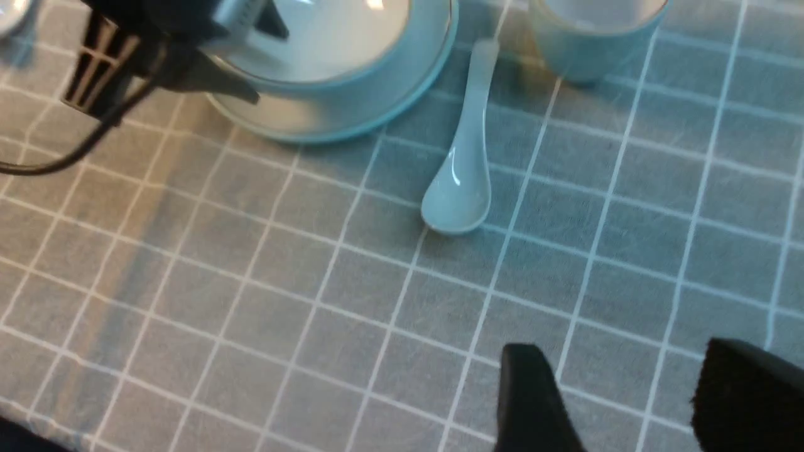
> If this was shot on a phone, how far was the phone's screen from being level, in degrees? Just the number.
19
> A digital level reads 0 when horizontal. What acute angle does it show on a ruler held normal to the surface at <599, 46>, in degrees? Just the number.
10
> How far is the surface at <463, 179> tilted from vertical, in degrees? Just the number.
78
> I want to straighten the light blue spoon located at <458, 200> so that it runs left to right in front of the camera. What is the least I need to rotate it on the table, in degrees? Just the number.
73
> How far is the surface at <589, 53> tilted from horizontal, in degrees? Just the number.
79
